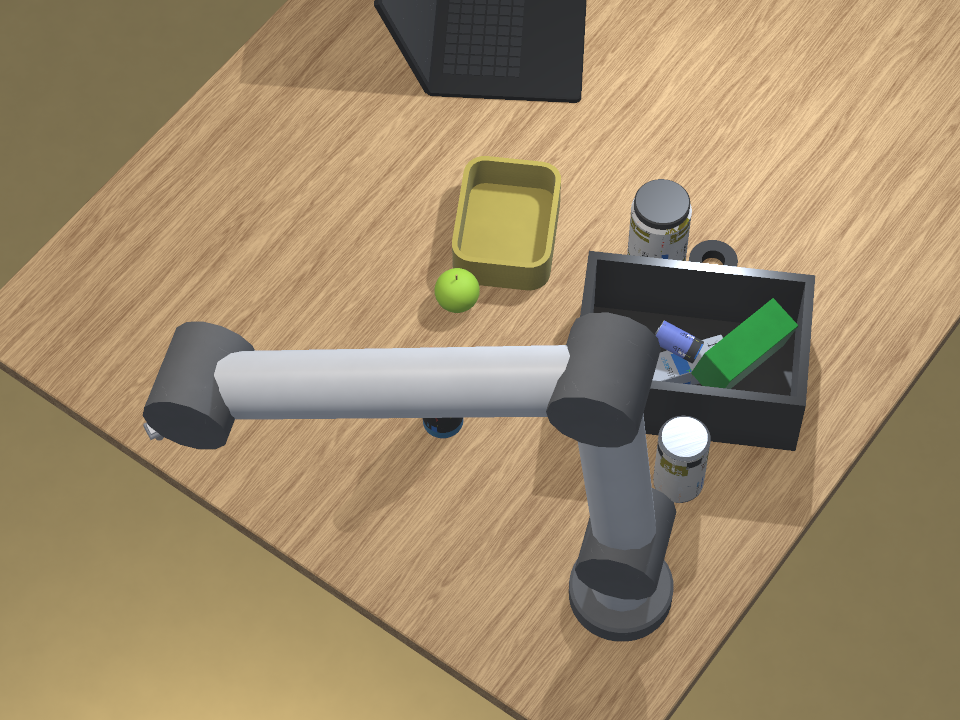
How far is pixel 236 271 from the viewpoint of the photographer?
123.45 inches

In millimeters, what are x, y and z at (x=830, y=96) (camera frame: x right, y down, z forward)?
(508, -382, 3282)

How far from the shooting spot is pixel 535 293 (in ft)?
10.212

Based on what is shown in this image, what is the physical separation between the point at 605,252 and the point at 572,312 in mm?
128

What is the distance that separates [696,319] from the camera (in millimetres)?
3085

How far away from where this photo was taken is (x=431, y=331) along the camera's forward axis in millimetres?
3082

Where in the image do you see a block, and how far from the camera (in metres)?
(745, 347), 2.933 metres

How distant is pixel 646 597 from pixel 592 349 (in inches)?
17.89

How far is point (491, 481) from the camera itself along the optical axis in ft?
9.721

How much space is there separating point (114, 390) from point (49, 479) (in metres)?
0.771

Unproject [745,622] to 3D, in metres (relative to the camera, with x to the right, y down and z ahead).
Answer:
(0.424, 0.419, 3.616)

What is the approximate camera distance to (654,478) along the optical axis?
9.644 ft

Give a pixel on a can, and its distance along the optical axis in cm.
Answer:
[681,458], 284.1 cm

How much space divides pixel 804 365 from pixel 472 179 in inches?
22.44

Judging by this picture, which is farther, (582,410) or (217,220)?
(217,220)

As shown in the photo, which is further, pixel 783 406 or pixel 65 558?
pixel 65 558

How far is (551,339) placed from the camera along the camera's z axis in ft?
10.086

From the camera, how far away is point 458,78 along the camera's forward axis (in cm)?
329.0

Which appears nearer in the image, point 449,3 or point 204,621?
point 449,3
